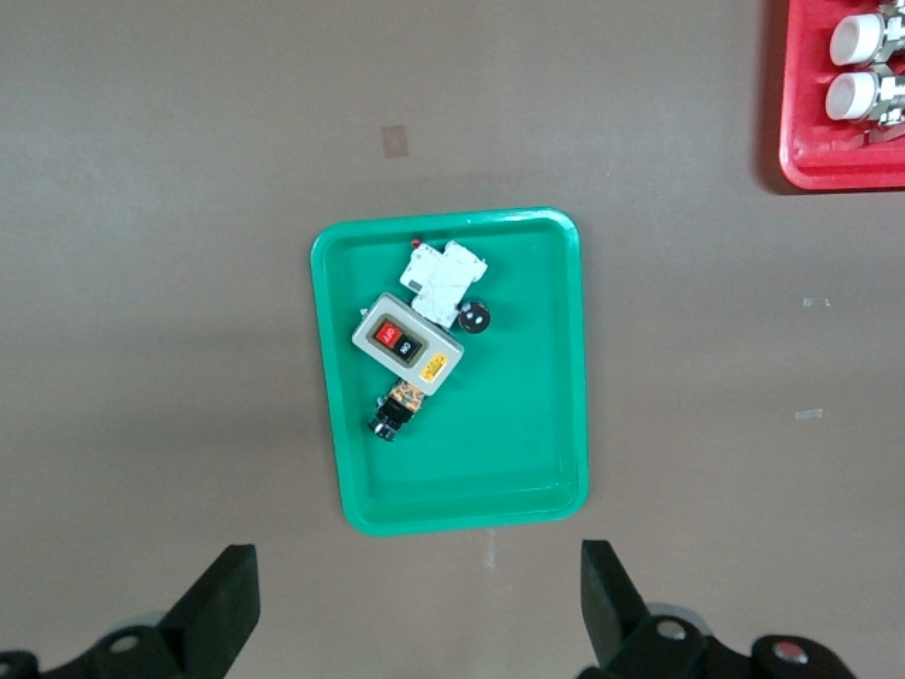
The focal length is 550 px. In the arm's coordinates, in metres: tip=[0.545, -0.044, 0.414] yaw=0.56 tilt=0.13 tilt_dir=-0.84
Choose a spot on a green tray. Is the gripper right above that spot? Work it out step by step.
Green tray: at (491, 453)
Where the gripper would land: (437, 327)
Error right in the image ≈ 0.054 m
Error up in the image ≈ -0.151 m
Image right, in the arm's axes = (cos(yaw), sin(yaw)) = (cos(0.56), sin(0.56)) = (0.847, 0.531)
Image up, in the arm's axes = (-sin(yaw), cos(yaw)) = (-0.531, 0.847)
Move = error right × image right + error up × image up = 0.054 × (0.847, 0.531) + (-0.151) × (-0.531, 0.847) = (0.126, -0.099) m
Goal = tip + move = (0.545, -0.044) + (0.126, -0.099) = (0.671, -0.143) m
Length of the move = √(0.126² + (-0.099)²) = 0.160 m
Lined up (within 0.02 m)? 0.160 ≥ 0.02, so no
